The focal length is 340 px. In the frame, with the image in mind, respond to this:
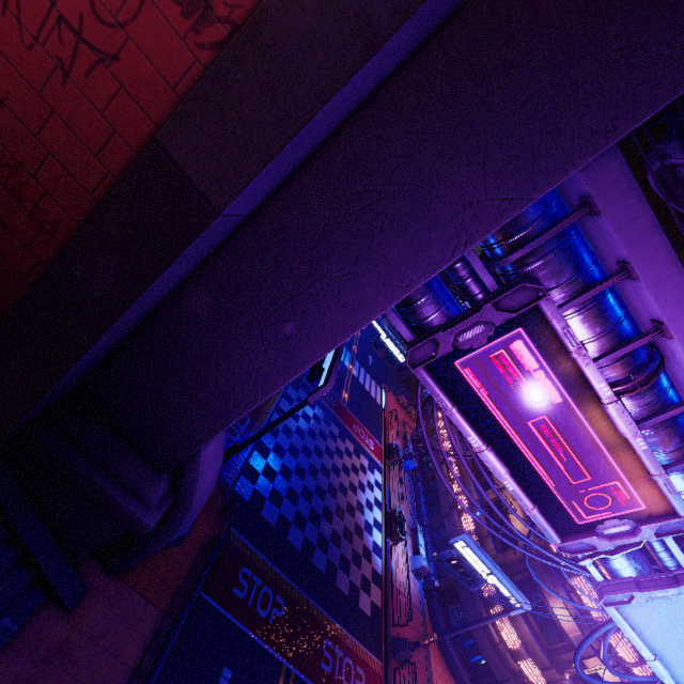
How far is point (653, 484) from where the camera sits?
25.3 feet

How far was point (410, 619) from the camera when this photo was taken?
17.8 metres

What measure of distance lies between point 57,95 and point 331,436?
76.4 ft

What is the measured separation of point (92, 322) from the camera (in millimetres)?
5512

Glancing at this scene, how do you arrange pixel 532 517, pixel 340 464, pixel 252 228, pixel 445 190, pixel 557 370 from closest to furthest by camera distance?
pixel 445 190, pixel 252 228, pixel 557 370, pixel 532 517, pixel 340 464

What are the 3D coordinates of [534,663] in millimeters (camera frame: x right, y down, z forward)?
(10268, 17094, 18203)

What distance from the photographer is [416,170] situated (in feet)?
17.3

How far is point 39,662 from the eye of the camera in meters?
7.98

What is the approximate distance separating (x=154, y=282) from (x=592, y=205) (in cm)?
759

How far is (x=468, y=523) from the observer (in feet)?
77.2

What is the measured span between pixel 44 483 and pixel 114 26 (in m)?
9.21

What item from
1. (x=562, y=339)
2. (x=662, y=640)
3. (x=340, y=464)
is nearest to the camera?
(x=562, y=339)

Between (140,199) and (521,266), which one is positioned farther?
(521,266)

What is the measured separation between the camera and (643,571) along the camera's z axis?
1048 centimetres

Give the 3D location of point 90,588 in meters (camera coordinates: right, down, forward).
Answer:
(-6.96, 6.81, 9.45)

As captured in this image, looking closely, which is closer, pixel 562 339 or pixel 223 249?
pixel 223 249

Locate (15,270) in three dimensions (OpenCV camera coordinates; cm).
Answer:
(-543, -118, 569)

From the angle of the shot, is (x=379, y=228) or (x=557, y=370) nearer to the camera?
(x=379, y=228)

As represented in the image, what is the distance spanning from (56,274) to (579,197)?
9.12m

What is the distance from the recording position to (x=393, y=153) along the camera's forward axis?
17.2 feet

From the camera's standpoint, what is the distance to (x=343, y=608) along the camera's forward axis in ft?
54.2

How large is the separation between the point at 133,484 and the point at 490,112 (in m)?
10.0

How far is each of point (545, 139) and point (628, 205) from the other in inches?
98.6
